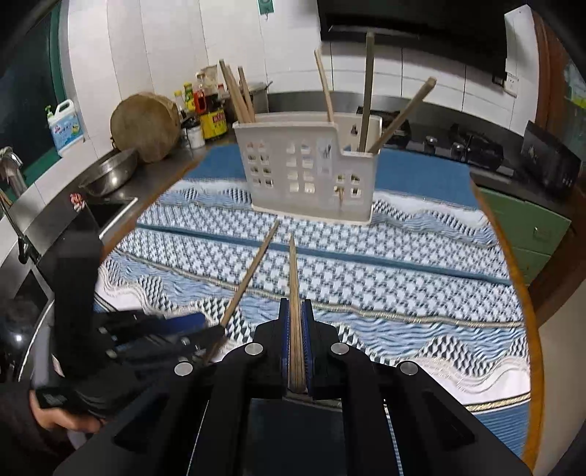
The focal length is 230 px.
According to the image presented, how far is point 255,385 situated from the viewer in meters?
0.06

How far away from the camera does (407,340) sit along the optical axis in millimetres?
190

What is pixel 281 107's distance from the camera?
967 mm

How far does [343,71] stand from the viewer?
0.78 meters

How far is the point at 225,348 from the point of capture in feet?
0.67

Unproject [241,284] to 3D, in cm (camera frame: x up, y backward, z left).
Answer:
(-4.1, -25.7, 5.9)

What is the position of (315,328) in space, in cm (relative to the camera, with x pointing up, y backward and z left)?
(-3.5, -9.5, -1.0)

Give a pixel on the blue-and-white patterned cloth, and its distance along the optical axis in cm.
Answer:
(403, 278), 24.0 cm

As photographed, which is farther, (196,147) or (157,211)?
(196,147)

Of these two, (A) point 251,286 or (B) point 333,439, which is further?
(A) point 251,286

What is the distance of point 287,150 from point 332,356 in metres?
0.25

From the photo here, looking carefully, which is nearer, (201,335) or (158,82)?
(201,335)

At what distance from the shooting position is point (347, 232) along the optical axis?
0.30 metres

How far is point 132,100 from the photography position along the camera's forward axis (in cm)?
52.7

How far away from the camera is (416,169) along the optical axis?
40.0 centimetres

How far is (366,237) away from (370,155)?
108mm

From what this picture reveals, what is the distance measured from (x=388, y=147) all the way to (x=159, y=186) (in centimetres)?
69.3

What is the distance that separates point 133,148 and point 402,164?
0.95 m
